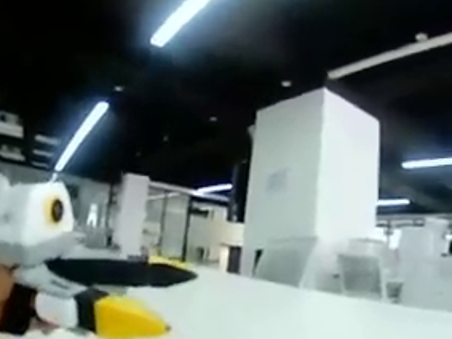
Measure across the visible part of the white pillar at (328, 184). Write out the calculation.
Physical size: about 137.4 cm
Opposite edges: (249, 178), (378, 188)
Size in pixels = sqrt((378 - 249)^2 + (188 - 178)^2) = 129 px
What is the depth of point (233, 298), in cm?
84.2
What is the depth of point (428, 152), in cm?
437.5
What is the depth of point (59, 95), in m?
3.75
